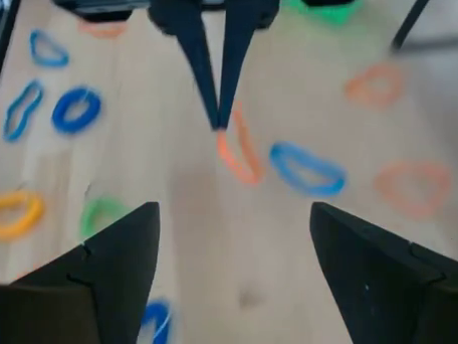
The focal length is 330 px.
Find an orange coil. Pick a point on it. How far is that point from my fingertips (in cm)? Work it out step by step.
Where the fingertips would meet: at (240, 217), depth ≈ 10.9 cm
Orange coil: at (429, 171), depth ≈ 31.7 cm
Ahead = object depth - fingertip depth = 31.7 - 10.9 = 20.8 cm
Right of the fingertips ≈ 20.5 cm
Down from the fingertips ≈ -0.9 cm
Total distance = √(ahead² + right² + down²) = √(20.8² + 20.5² + (-0.9)²) = 29.2 cm
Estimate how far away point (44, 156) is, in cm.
32.8
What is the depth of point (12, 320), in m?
0.037
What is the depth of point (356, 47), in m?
0.412
